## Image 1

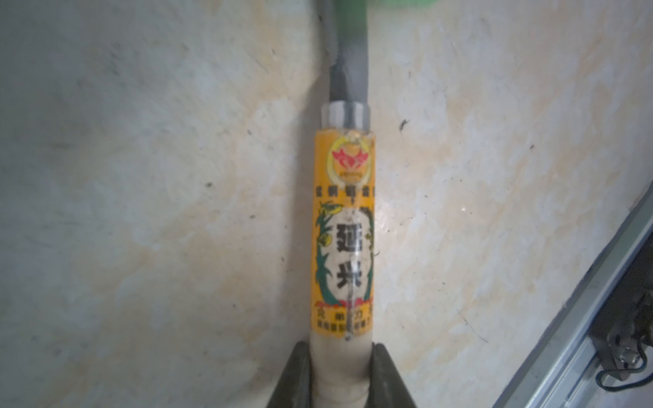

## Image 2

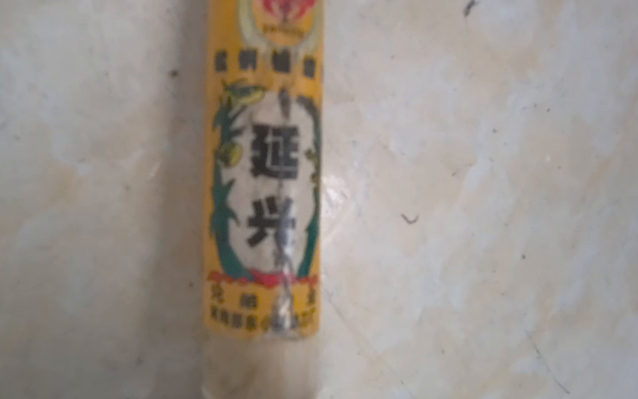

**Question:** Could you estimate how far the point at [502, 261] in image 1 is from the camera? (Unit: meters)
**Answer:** 0.128 m.

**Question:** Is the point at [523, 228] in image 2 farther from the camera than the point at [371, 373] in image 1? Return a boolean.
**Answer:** True

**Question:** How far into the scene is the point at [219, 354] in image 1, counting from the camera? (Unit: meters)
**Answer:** 0.081 m.

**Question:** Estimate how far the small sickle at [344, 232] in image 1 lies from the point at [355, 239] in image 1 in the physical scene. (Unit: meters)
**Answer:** 0.004 m.

